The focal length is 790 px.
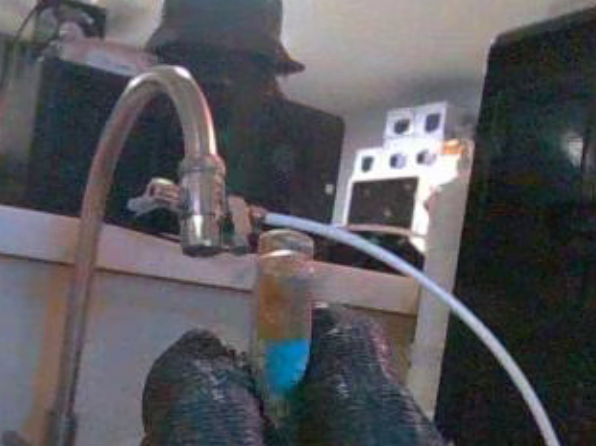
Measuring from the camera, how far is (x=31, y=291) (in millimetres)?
570

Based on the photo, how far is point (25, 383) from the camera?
1.853ft

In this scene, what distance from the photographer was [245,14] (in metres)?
0.80

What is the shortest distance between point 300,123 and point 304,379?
69.9 centimetres

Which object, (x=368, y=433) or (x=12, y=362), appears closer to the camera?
(x=368, y=433)

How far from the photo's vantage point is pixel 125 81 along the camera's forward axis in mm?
711

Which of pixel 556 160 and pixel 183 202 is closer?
pixel 183 202

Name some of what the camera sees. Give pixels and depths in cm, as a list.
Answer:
- faucet [200,202]: 40.7 cm

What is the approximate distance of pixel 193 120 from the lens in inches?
17.02

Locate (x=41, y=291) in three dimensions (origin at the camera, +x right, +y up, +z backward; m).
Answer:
(-0.197, -0.052, -0.575)

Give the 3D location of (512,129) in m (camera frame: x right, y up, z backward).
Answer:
(0.166, 0.071, -0.643)

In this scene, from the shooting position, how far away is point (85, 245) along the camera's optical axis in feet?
1.81

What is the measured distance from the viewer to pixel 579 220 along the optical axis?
57.7 cm

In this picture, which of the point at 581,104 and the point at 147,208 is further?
the point at 581,104

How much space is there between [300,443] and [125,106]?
451 mm

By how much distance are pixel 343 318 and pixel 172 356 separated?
0.067 feet

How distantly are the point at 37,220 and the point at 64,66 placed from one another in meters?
0.18

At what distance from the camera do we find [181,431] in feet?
0.23
